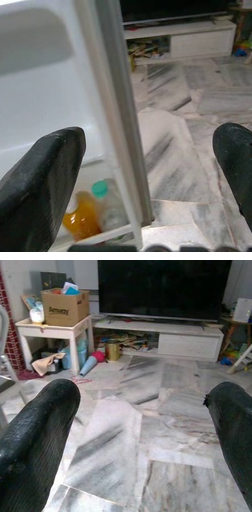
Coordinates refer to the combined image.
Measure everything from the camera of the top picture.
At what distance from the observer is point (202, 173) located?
39.03 inches

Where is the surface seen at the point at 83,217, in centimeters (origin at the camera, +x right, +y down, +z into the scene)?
(-8.1, 17.3, 41.4)

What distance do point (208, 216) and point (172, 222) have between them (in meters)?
0.146

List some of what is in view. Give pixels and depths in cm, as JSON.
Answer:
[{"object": "orange bottle", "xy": [80, 219], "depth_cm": 41.2}]

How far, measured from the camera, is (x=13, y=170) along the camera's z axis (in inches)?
2.56

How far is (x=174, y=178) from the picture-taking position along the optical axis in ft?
3.265

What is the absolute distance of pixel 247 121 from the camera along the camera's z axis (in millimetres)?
1217

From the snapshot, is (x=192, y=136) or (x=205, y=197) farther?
(x=192, y=136)

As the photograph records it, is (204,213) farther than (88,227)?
Yes

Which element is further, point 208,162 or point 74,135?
point 208,162

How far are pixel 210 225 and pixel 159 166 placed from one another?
34.8 cm

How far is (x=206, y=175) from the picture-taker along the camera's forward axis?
0.979 meters

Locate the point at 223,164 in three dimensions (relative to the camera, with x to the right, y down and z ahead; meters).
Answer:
(0.043, 0.017, 0.092)

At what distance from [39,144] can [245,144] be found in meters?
0.071

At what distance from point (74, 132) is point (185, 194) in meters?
0.923

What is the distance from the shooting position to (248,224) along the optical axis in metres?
0.075

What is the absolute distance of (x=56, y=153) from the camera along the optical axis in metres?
0.070

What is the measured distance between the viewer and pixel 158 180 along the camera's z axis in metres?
0.996
